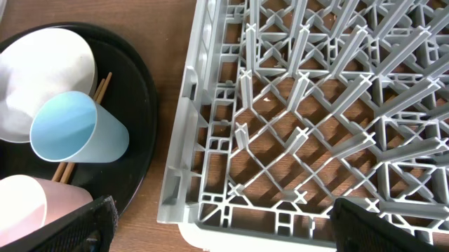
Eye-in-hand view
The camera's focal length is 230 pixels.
Operator: Which side of the image centre is crowded by the black tray at [113, 178], right or left?
Robot: left
Operator: In an unaltered print of this photo, which half, left or right, should you tell a friend to check for the light blue cup?
Robot: left
